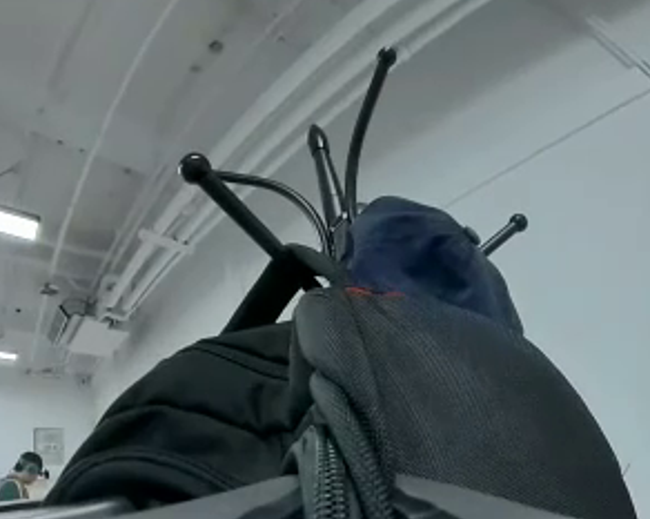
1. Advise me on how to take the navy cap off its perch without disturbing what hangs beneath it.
Grip the cap gently and lift it straight up until it clears the hooks before moving it sideways.
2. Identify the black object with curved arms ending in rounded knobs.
It is the top of a coat rack.
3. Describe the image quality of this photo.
The picture is somewhat soft and low in detail, with muted, greyish colours.
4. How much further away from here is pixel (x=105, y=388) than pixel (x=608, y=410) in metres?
3.521
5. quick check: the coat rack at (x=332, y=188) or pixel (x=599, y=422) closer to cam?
coat rack at (x=332, y=188)
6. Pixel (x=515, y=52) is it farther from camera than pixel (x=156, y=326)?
no
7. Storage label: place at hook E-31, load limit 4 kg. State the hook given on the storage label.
E-31
